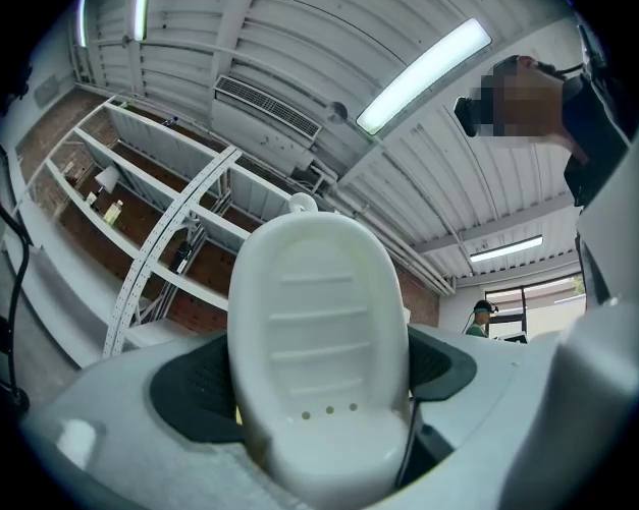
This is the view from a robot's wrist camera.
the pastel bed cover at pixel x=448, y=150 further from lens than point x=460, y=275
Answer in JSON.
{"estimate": null}
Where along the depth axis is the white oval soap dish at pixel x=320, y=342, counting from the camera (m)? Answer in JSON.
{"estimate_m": 0.08}
